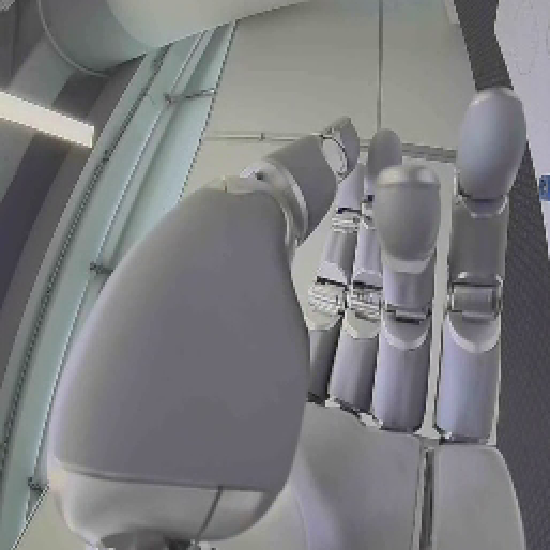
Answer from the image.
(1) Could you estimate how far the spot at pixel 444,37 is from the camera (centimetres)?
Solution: 104.2 cm.
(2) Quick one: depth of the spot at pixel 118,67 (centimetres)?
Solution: 150.6 cm.
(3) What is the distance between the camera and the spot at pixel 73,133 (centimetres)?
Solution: 112.7 cm.
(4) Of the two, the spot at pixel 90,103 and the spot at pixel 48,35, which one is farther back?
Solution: The spot at pixel 90,103.
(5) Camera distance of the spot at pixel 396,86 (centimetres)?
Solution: 110.3 cm.
